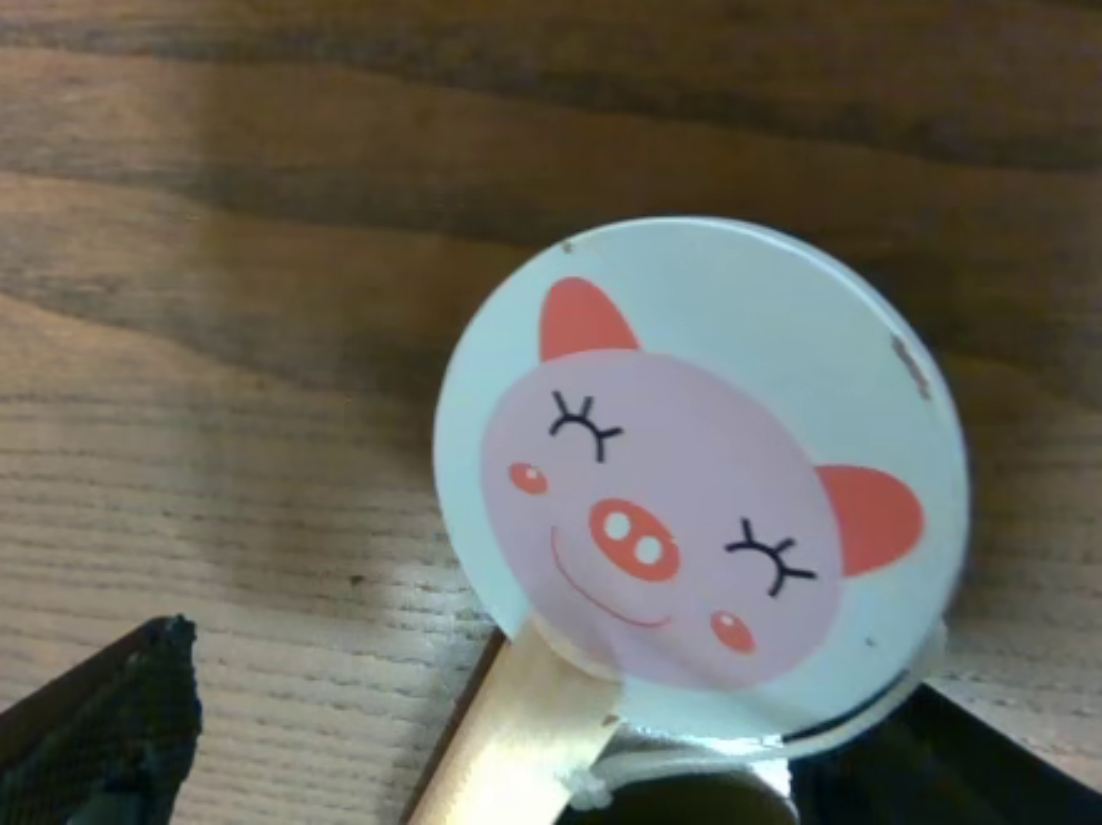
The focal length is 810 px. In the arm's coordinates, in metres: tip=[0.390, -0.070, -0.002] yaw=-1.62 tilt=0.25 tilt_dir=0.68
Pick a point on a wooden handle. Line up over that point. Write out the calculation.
Wooden handle: pixel (539, 724)
Spot straight below the gripper: (482, 622)
Offset right in the image ≈ 0.009 m
Offset up in the image ≈ 0.000 m
Image right, in the arm's axes = (cos(yaw), sin(yaw)) = (cos(-1.62), sin(-1.62)) = (-0.049, -0.999)
Image up, in the arm's axes = (-sin(yaw), cos(yaw)) = (0.999, -0.049)
Move = offset right * image right + offset up * image up = 0.009 * (-0.049, -0.999) + 0.000 * (0.999, -0.049) = (0.000, -0.009) m
New position = tip + move = (0.390, -0.070) + (0.000, -0.009) = (0.390, -0.079) m
Distance to move = sqrt(0.000^2 + (-0.009)^2) = 0.009 m
Lined up before moving (within 0.02 m)? 0.009 < 0.02, so yes
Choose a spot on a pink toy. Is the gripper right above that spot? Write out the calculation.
Pink toy: pixel (617, 452)
Spot straight below the gripper: (482, 622)
Offset right in the image ≈ 0.015 m
Offset up in the image ≈ 0.032 m
Image right, in the arm's axes = (cos(yaw), sin(yaw)) = (cos(-1.62), sin(-1.62)) = (-0.049, -0.999)
Image up, in the arm's axes = (-sin(yaw), cos(yaw)) = (0.999, -0.049)
Move = offset right * image right + offset up * image up = 0.015 * (-0.049, -0.999) + 0.032 * (0.999, -0.049) = (0.031, -0.017) m
New position = tip + move = (0.390, -0.070) + (0.031, -0.017) = (0.421, -0.087) m
Distance to move = sqrt(0.031^2 + (-0.017)^2) = 0.035 m
Lined up (within 0.02 m)? 0.035 >= 0.02, so no
